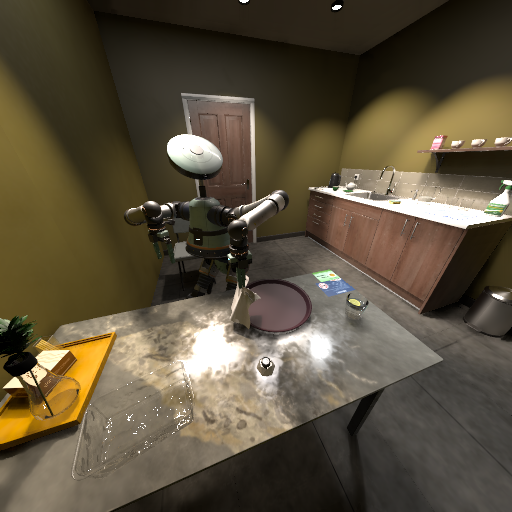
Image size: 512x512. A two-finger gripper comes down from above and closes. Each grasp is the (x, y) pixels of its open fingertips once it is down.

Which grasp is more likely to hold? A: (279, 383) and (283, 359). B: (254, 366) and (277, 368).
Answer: B

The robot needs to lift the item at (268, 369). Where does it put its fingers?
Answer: [[254, 368], [277, 370]]

